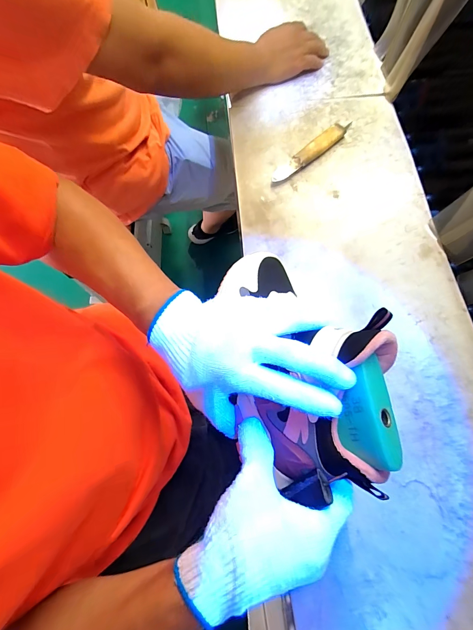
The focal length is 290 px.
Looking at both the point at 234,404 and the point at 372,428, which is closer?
the point at 372,428

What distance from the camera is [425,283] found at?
423mm

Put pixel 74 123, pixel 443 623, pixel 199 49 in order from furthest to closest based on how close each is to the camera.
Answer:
1. pixel 74 123
2. pixel 199 49
3. pixel 443 623

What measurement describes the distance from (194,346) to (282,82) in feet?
1.84

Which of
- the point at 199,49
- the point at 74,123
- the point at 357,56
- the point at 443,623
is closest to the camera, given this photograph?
the point at 443,623

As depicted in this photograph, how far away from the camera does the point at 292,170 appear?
482 millimetres

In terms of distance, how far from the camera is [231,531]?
228 millimetres

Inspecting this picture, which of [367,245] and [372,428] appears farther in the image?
[367,245]

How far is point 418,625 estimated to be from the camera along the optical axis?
29.7 centimetres

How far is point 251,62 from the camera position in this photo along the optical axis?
50.7cm

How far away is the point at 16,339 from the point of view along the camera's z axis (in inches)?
9.59

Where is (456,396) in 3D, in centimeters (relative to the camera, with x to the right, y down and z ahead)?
(27.4, 10.1, 36.8)

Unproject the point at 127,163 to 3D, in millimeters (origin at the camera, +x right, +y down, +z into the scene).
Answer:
(-228, -318, 618)

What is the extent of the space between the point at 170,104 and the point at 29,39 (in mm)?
663

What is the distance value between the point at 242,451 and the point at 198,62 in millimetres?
519

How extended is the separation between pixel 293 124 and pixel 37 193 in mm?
441

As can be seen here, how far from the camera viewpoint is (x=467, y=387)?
0.37 m

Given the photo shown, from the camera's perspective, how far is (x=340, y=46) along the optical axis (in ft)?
1.94

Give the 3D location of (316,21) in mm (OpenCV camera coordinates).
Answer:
(167, -615, 618)

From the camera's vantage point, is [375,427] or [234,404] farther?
[234,404]

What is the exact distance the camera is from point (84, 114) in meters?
0.49

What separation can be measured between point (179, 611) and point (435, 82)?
3.081 feet

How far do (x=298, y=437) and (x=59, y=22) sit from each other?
1.534ft
